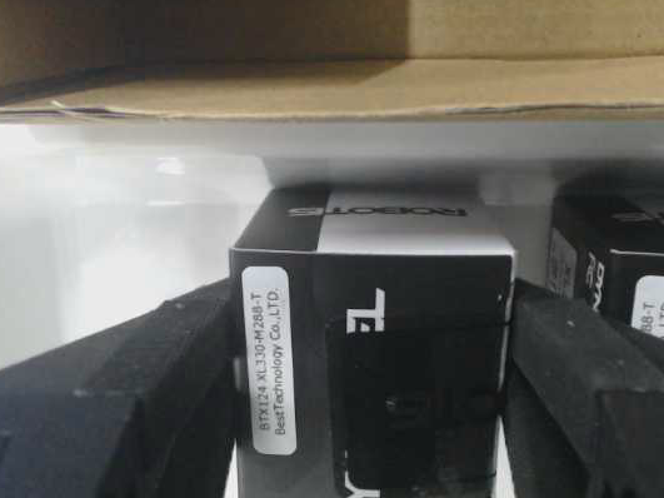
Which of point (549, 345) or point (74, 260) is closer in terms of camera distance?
point (549, 345)

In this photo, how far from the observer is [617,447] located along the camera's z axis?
0.293 ft

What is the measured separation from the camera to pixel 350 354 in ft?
0.444

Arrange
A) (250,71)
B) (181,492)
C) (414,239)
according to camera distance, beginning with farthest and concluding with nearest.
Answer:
(250,71), (414,239), (181,492)

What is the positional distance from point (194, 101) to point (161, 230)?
0.071 meters

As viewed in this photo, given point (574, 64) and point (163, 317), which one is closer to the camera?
point (163, 317)

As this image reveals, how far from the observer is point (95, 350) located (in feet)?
0.345

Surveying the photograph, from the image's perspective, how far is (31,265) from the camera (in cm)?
19.5

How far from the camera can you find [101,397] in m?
0.090

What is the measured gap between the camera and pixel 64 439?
8.1cm

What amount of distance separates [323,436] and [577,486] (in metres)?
0.043

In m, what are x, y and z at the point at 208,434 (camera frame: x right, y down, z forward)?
(-0.019, 0.029, 0.127)

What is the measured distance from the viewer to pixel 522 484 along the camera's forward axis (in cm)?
13.3

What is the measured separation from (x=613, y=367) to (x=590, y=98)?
0.042 m

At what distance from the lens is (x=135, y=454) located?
0.295ft

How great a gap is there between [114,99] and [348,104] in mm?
37

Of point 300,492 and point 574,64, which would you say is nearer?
point 300,492

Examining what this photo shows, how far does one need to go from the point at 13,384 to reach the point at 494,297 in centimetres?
7.4

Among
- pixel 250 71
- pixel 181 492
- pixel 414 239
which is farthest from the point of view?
pixel 250 71

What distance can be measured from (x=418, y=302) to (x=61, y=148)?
9.6cm

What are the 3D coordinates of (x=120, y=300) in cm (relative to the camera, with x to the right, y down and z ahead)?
(-5.2, 1.3, 20.1)

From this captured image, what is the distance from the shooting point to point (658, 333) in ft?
0.456

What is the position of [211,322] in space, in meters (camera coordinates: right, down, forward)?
(-0.018, 0.011, 0.122)
